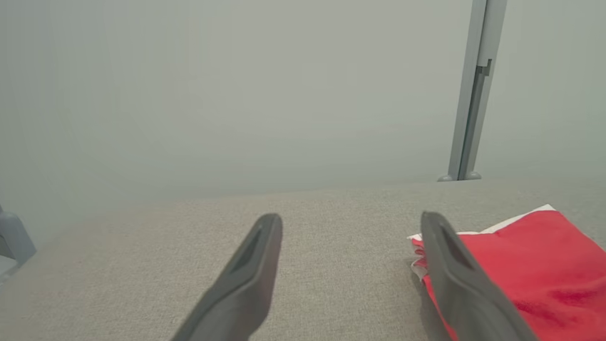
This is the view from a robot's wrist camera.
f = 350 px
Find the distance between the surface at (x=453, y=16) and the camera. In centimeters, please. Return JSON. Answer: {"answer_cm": 67.9}
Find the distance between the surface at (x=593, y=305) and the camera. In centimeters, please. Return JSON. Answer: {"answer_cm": 20.0}
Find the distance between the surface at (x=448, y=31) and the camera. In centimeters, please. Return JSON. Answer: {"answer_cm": 68.9}
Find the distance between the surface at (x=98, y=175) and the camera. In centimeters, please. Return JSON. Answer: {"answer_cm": 77.7}
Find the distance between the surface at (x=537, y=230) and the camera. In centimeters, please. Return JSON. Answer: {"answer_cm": 27.2}
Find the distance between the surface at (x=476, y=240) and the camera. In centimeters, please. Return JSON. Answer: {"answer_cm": 27.6}
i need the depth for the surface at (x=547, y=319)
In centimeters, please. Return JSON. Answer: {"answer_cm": 18.7}
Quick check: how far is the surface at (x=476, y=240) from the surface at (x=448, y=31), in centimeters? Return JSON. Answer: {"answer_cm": 55.6}
